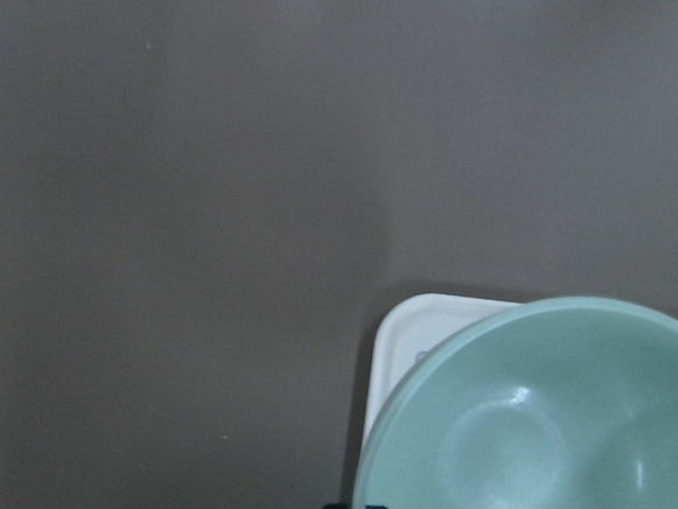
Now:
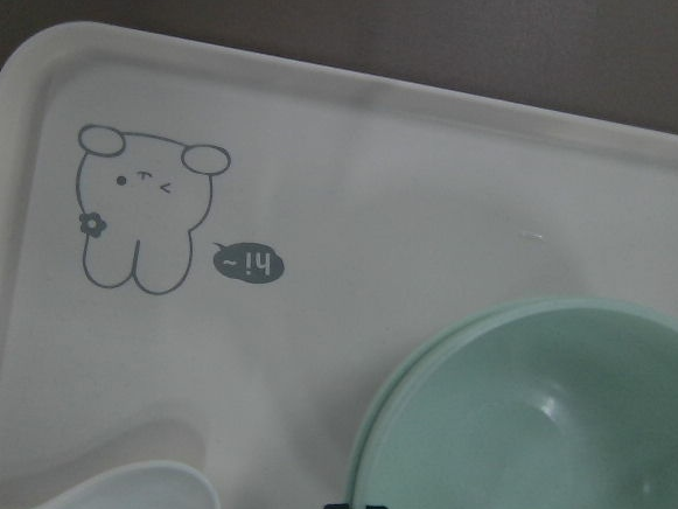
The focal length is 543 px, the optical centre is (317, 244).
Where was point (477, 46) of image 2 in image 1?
[656, 286]
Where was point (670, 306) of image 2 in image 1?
out of view
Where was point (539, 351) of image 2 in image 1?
out of view
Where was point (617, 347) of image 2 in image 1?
out of view
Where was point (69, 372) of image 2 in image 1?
out of view
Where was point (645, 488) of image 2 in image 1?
out of view
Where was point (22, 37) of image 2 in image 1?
[388, 306]
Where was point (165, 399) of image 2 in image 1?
out of view
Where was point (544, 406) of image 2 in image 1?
out of view
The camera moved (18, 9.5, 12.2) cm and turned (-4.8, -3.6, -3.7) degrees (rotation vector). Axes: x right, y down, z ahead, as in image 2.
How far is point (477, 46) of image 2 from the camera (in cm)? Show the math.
Match in image 1: (656, 286)
Lens distortion: small
Without the rotation = (656, 286) rotated by (4.8, 3.6, 3.7) degrees = (701, 265)
Parallax in x = 701 - 477 = 224 px
Pixels from centre = 701 - 317 = 384 px
Depth = (focal length * move right - pixels from centre * move ahead) / parallax = (543 * 18 - 384 * 12.2) / 224 = (9774 - 4684.8) / 224 = 5089.2 / 224 = 22.7 cm
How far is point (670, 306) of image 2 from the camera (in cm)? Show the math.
Match in image 1: out of view, so can't triangulate
Depth ~ 22.8 cm
